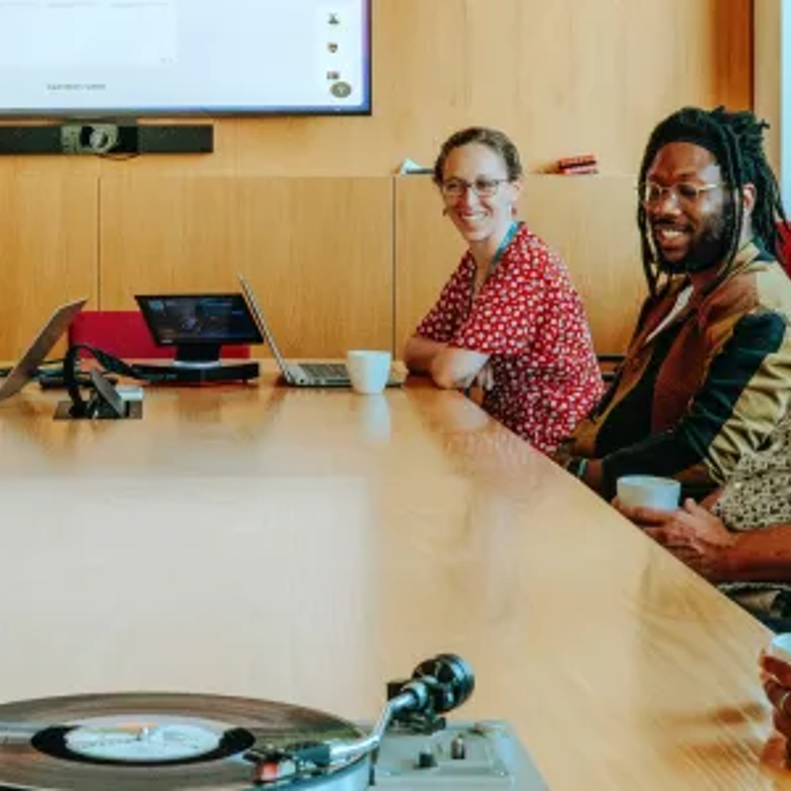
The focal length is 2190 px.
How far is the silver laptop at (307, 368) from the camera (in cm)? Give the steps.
Endpoints: (241, 299), (396, 381)
Physical span: about 38.7 cm
Apparent span = sqrt((396 - 241)^2 + (381 - 299)^2) = 175 px
Distance = focal length * physical span / apparent span = 2190 * 38.7 / 175 = 484.3 cm
